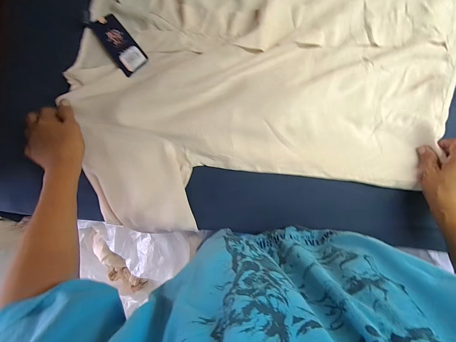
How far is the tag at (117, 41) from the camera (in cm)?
41.4
